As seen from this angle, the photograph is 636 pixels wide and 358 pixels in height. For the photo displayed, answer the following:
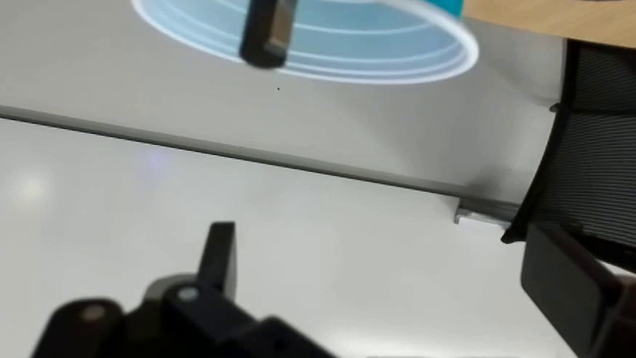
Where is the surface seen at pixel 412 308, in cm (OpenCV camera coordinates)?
(23.8, 32.9, 138.2)

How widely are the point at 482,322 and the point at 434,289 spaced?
152mm

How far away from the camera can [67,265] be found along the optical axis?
1272 mm

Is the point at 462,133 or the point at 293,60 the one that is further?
the point at 462,133

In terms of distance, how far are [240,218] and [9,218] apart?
1.855ft

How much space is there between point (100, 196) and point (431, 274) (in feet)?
2.80

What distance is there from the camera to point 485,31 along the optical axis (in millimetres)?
1386

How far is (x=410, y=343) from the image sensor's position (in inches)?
54.43

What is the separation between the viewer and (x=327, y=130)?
1347 mm

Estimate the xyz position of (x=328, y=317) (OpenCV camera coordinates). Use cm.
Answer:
(2.4, 35.1, 135.7)

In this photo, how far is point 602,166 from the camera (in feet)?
3.44

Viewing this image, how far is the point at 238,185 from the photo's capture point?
1.32 metres

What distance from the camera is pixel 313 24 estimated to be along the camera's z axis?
18.5cm

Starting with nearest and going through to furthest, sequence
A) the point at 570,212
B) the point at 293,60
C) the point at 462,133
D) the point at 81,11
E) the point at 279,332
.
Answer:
1. the point at 279,332
2. the point at 293,60
3. the point at 570,212
4. the point at 81,11
5. the point at 462,133

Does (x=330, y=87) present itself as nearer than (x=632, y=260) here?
No

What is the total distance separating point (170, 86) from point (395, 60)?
119.3cm

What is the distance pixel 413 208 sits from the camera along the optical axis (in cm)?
138.0

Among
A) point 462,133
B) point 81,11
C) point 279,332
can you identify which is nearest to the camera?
point 279,332

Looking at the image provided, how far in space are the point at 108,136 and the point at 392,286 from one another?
0.81m

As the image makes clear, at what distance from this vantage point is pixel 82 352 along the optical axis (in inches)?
3.64

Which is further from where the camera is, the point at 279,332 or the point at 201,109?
the point at 201,109

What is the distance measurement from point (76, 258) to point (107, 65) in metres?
0.48

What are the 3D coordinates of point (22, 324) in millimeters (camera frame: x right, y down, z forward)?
(-728, 360, 1264)
